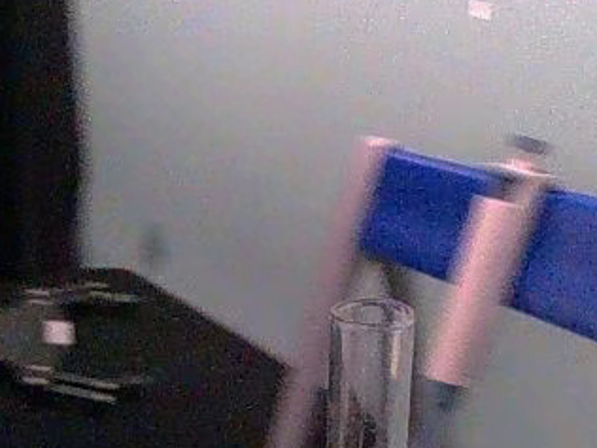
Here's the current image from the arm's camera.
How much distance separates the camera from the point at x=269, y=396? Measure in mm. Format: JSON
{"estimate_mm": 698}
Work out which of the point at x=269, y=413 and the point at x=490, y=12 is closer to the camera. Format: JSON
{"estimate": "point at x=490, y=12"}
From the camera's point of view, which is nearer: the point at x=265, y=401 or the point at x=486, y=239? Format: JSON
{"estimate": "point at x=486, y=239"}
What distance is the point at x=48, y=439 from the camera at? Measure in mm. Format: JSON
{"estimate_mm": 611}
